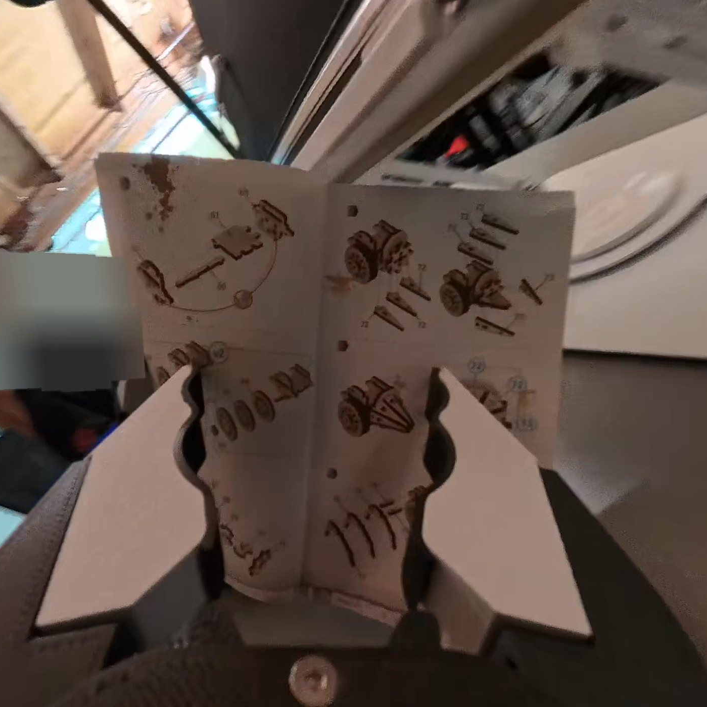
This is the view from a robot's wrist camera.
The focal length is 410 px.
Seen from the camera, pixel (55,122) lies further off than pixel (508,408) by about 482.8 centimeters.
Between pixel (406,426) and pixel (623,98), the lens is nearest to pixel (406,426).
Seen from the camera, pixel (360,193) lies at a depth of 14.1 centimeters.
